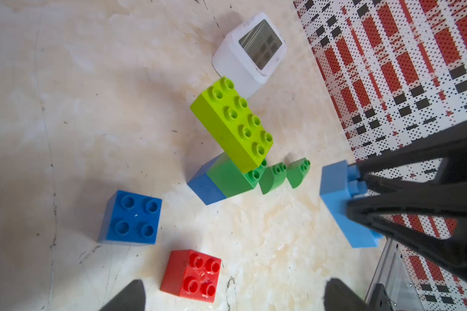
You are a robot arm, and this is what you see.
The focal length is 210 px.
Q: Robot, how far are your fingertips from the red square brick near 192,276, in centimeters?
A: 7.6 cm
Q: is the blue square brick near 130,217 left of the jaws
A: yes
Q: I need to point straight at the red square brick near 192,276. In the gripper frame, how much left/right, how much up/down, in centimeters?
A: left 3.2 cm and down 5.0 cm
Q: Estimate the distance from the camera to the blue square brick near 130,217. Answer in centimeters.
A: 14.2 cm
